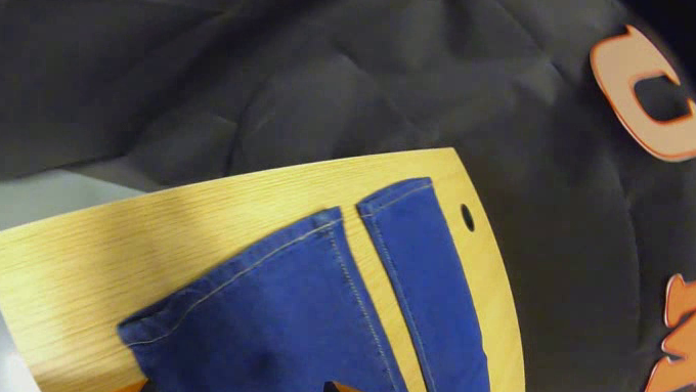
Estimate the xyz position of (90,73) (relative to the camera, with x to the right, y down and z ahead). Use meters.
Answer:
(-0.399, -0.268, 0.395)

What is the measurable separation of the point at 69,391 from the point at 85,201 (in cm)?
81.5

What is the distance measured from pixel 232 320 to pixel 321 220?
123 millimetres

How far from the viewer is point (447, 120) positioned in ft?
2.326

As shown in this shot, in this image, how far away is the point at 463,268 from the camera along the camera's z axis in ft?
1.557

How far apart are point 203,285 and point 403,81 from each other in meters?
0.634

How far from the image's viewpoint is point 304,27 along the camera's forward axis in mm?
546

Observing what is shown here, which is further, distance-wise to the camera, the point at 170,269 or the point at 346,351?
the point at 346,351

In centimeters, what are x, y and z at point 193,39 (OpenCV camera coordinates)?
(-22.9, -31.9, 46.1)

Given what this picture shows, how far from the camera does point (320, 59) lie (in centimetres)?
61.6

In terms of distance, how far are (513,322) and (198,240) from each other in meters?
0.767

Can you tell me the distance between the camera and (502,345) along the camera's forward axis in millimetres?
568

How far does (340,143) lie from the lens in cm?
77.8

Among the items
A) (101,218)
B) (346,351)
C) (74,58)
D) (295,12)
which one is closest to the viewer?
(101,218)

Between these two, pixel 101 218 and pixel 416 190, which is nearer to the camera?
pixel 101 218

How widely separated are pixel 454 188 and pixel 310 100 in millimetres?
354

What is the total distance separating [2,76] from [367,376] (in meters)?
0.660

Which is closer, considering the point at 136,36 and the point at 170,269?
the point at 170,269

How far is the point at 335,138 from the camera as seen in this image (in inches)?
30.08

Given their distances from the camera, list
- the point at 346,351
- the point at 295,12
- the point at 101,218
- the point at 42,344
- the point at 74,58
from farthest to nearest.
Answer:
the point at 295,12 → the point at 74,58 → the point at 346,351 → the point at 101,218 → the point at 42,344

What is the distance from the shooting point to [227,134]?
0.730m

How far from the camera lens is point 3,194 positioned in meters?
0.493

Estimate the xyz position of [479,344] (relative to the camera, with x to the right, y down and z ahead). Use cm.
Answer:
(22.9, 24.4, 44.7)
